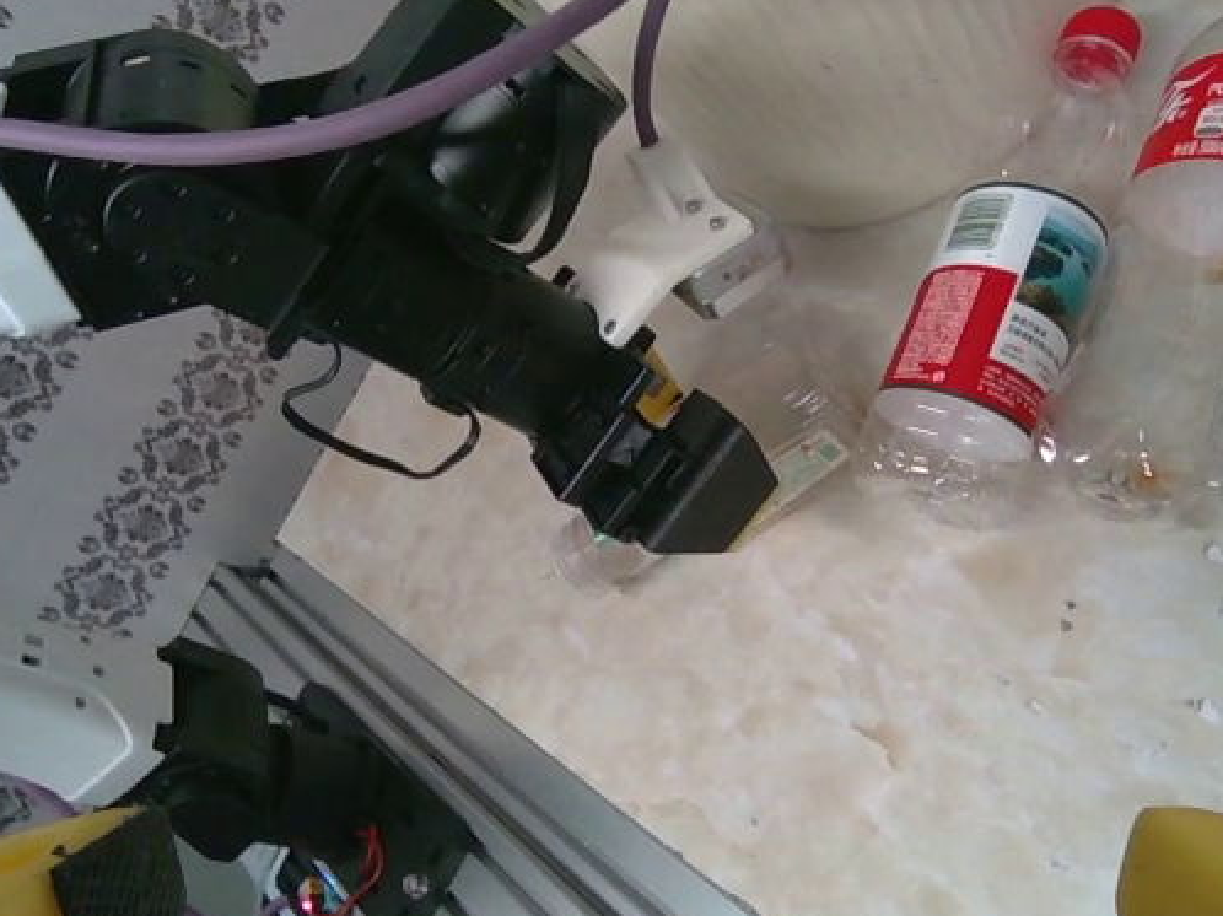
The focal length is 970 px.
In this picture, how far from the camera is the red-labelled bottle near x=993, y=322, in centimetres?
35.4 centimetres
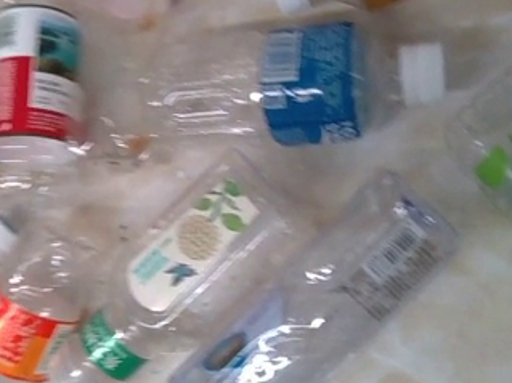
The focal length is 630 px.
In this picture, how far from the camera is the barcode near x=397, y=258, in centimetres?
28.1 centimetres
